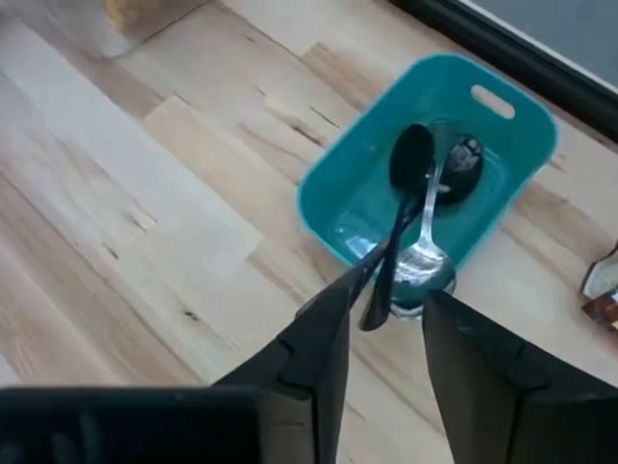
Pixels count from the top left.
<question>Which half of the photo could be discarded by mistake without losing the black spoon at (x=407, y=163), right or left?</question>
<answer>Left</answer>
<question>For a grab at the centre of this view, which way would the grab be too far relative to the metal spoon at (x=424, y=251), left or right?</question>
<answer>Left</answer>
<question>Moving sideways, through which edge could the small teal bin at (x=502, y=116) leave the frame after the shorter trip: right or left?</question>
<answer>Right</answer>
